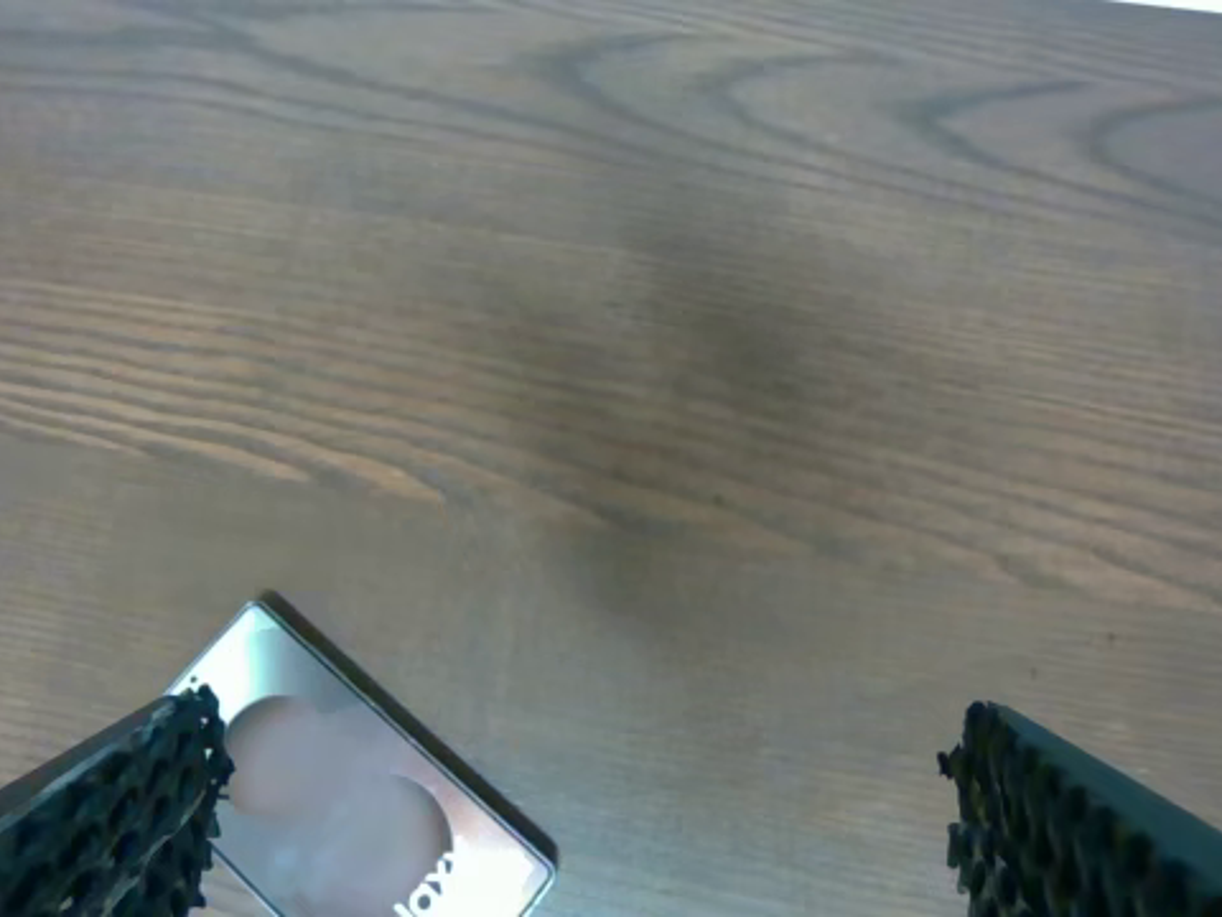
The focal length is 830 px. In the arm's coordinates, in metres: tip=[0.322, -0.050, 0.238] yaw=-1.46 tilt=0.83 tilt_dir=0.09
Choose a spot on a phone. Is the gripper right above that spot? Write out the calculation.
Phone: pixel (372, 831)
Spot straight below the gripper: (588, 777)
Error right in the image ≈ -0.081 m
Error up in the image ≈ -0.020 m
Image right, in the arm's axes = (cos(yaw), sin(yaw)) = (cos(-1.46), sin(-1.46)) = (0.111, -0.994)
Image up, in the arm's axes = (-sin(yaw), cos(yaw)) = (0.994, 0.111)
Move = error right × image right + error up × image up = -0.081 × (0.111, -0.994) + (-0.020) × (0.994, 0.111) = (-0.029, 0.078) m
Goal = tip + move = (0.322, -0.050) + (-0.029, 0.078) = (0.293, 0.028) m
Length of the move = √((-0.029)² + 0.078²) = 0.083 m
Lined up (within 0.02 m)? 0.083 ≥ 0.02, so no
